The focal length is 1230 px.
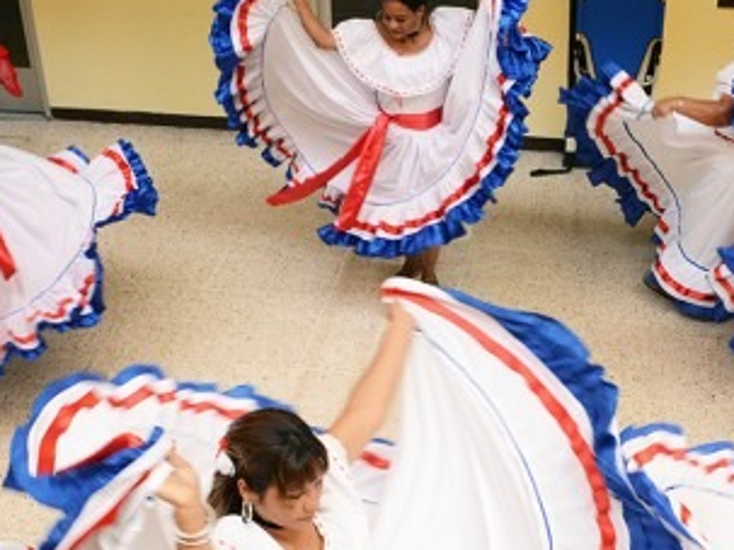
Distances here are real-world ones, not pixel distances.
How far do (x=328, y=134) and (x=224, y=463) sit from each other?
2840 mm

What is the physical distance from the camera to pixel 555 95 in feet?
19.9

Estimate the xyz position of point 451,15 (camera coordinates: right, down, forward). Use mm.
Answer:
(312, -942, 4532)

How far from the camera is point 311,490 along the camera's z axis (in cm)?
202

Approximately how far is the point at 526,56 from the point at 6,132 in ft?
10.9

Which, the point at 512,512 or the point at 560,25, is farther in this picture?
the point at 560,25

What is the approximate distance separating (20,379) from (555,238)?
2.28 metres

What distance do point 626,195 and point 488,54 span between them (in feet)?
3.04

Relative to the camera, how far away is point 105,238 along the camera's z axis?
5381 millimetres

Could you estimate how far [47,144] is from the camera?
20.9ft

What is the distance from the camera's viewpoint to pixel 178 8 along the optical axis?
20.5ft

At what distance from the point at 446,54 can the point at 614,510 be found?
266 cm

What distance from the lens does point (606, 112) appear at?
4.72 metres

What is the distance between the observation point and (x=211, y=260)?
204 inches

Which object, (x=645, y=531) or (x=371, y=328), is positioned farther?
(x=371, y=328)

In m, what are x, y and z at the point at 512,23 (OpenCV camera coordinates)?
(0.50, -0.86, 4.21)

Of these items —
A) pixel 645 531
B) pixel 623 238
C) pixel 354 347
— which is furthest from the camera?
pixel 623 238

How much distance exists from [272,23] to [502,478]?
2797 mm

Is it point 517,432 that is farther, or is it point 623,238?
point 623,238

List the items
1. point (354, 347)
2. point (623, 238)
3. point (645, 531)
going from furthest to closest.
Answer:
point (623, 238), point (354, 347), point (645, 531)

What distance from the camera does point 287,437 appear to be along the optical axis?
1.99 meters

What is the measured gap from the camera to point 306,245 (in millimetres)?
5302

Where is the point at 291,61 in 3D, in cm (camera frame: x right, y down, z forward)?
(-27, -79, 468)
